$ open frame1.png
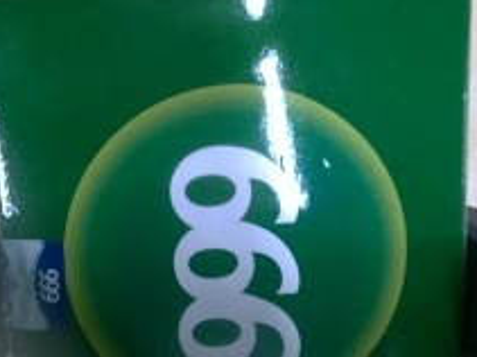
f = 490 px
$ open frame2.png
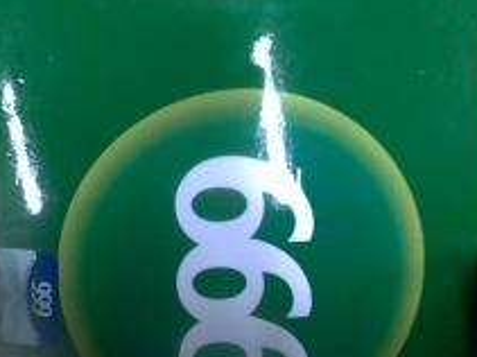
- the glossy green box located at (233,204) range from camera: 7.3 cm
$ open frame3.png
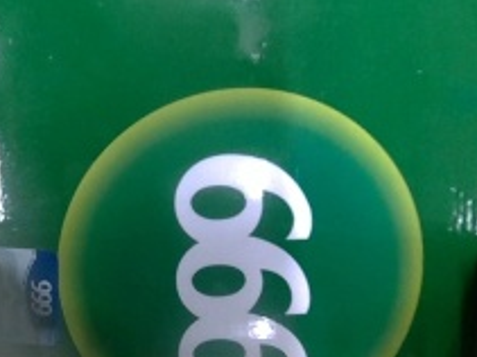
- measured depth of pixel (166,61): 7.0 cm
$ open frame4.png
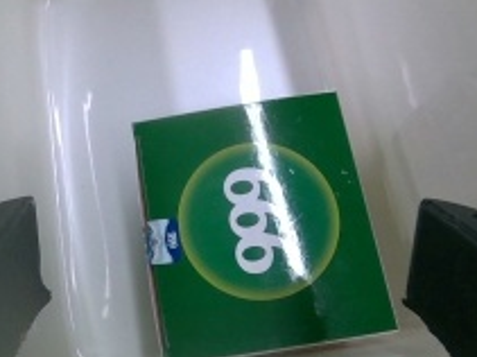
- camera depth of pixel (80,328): 22.4 cm
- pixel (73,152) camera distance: 25.0 cm
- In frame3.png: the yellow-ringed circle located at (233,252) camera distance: 7.4 cm
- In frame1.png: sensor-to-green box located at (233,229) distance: 7.5 cm
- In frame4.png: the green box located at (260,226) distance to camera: 16.4 cm
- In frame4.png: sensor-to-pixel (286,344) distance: 15.3 cm
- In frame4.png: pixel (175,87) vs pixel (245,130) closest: pixel (245,130)
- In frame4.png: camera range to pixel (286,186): 16.8 cm
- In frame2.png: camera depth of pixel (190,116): 7.1 cm
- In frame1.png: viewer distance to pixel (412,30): 7.3 cm
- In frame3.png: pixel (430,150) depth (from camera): 7.6 cm
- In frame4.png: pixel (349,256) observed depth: 16.2 cm
